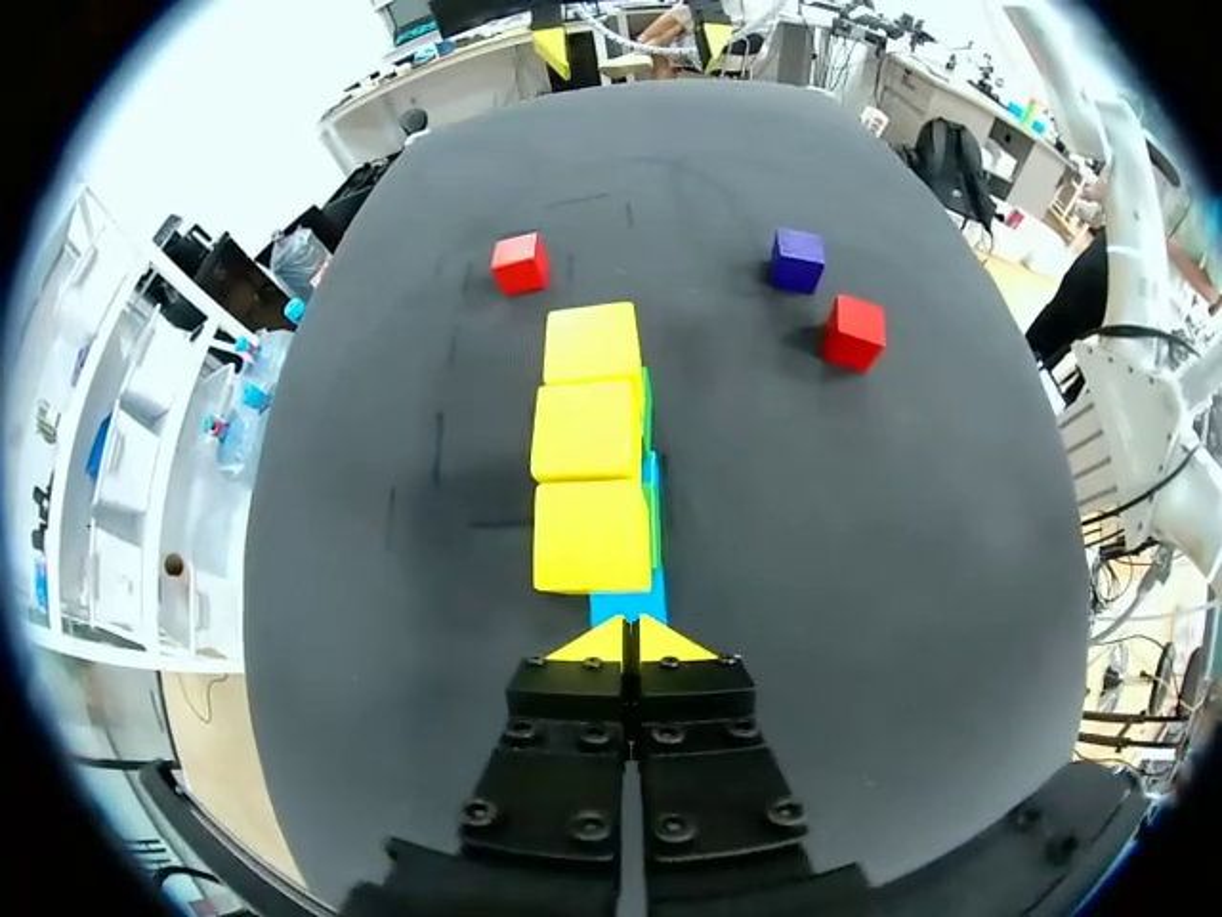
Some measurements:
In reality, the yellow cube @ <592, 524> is 3.2 centimeters wide.
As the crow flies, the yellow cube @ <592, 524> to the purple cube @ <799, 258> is 20.9 centimeters.
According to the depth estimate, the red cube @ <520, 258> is 22.9 centimeters from the camera.
